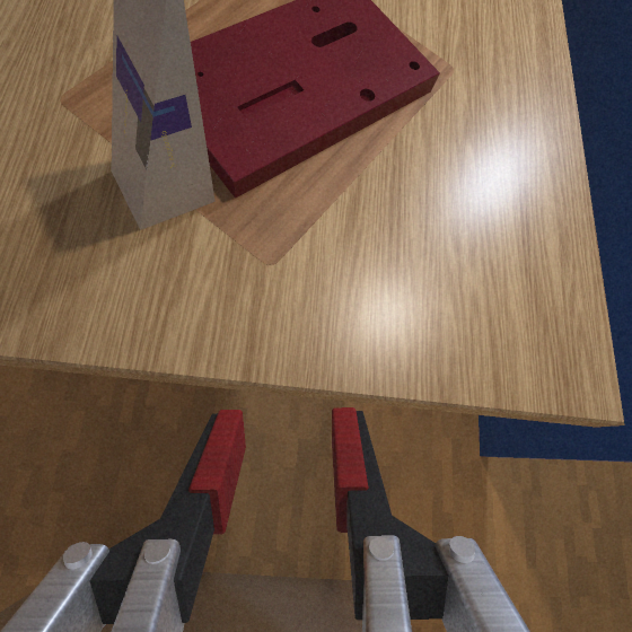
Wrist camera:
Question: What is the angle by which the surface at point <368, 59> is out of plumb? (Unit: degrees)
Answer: 90 degrees

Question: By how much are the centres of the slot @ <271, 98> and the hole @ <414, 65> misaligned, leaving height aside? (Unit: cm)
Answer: 12 centimetres

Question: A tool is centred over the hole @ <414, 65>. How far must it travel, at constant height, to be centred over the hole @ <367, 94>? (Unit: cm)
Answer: 5 centimetres

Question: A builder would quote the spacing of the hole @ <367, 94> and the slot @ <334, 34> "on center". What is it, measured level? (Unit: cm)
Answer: 6 centimetres

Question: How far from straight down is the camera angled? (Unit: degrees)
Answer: 20 degrees

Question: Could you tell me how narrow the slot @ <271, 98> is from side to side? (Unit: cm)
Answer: 1 centimetre

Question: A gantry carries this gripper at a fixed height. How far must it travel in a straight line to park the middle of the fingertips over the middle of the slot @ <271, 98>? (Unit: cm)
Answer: 24 centimetres

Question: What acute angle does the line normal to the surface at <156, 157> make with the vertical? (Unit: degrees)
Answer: 90 degrees

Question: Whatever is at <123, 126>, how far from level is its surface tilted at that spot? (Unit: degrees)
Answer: 71 degrees

